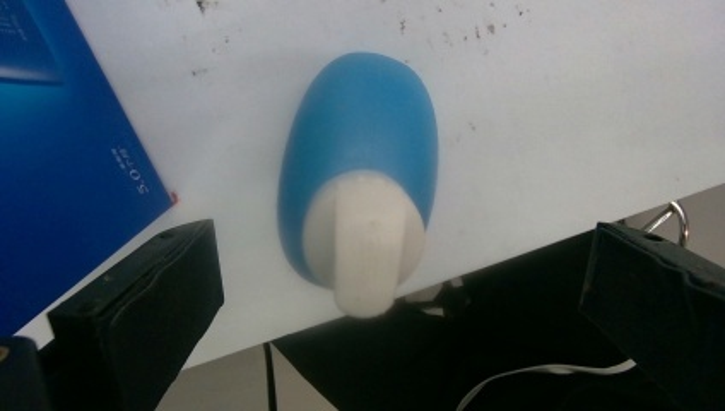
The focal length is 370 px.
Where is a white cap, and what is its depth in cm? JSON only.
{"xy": [363, 235], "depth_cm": 9.1}
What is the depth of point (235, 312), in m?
0.31
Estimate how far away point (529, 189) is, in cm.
30.1
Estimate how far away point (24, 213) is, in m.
0.16
